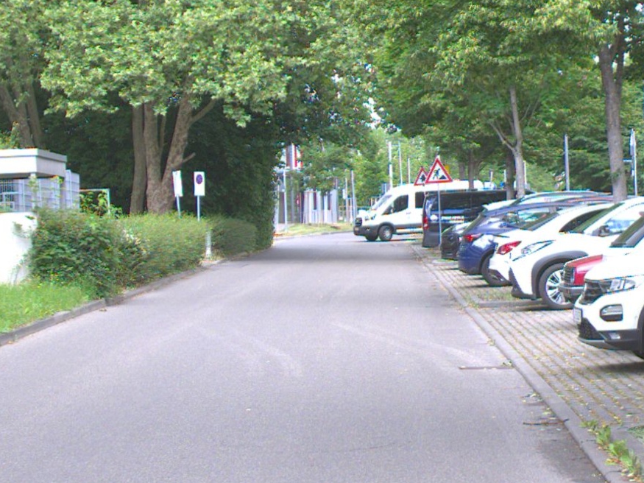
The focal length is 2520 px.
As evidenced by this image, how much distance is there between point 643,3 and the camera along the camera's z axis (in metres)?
37.0

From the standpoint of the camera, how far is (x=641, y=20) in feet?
126

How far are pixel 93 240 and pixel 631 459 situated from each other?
25930 mm

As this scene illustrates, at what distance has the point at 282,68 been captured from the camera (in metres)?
69.8

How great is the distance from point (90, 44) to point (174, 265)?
74.1 ft

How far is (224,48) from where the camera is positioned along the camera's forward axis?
231ft

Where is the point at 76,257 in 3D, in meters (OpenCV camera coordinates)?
(-3.91, 0.25, 40.27)

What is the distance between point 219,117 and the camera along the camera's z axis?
78.0 metres

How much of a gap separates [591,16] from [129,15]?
36.5 m

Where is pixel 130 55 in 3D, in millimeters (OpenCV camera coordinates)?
(-5331, -5145, 70408)

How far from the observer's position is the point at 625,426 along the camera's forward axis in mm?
17328

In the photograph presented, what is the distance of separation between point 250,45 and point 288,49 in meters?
1.39

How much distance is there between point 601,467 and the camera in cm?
1522

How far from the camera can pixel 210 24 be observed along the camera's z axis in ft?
229

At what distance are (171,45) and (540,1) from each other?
35914mm

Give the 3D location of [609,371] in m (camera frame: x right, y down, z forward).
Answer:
(2.57, 1.15, 22.48)

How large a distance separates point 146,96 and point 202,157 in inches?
299

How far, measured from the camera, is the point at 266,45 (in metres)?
70.9
